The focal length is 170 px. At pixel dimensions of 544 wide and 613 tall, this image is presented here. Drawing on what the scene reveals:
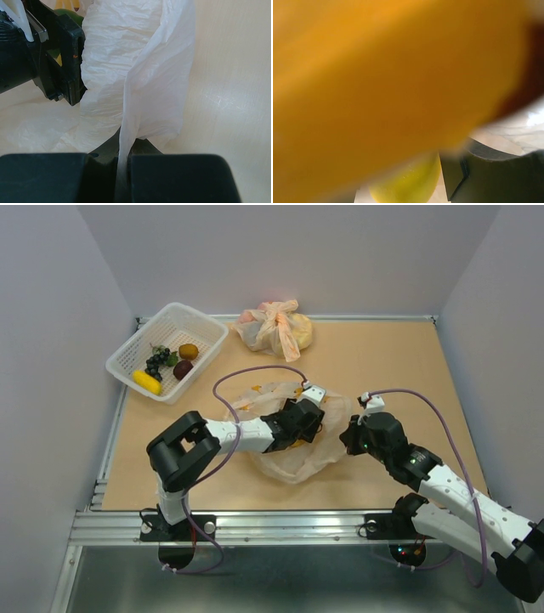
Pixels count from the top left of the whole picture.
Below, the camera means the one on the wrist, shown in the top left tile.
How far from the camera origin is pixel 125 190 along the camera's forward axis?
0.07m

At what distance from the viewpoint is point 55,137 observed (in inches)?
9.82

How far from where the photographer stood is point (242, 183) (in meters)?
0.21

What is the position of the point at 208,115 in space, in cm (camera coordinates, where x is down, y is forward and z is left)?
(1.7, 22.4, -9.7)

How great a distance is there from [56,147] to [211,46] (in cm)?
26.4

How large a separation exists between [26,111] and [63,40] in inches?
7.71

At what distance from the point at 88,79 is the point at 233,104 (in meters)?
0.18

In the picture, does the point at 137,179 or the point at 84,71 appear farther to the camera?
the point at 84,71

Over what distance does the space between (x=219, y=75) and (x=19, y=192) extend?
9.53 inches

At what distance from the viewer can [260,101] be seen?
209mm

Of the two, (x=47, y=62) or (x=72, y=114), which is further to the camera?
(x=72, y=114)

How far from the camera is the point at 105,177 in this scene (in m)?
0.05

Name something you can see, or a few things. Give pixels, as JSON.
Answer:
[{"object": "bag", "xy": [139, 63]}]

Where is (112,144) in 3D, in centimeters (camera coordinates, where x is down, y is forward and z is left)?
(2.3, 9.0, 1.3)

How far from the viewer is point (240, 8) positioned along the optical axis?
0.737ft

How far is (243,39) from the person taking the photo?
0.22m

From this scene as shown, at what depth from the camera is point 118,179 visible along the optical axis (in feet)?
0.19

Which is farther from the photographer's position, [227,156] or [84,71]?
[227,156]
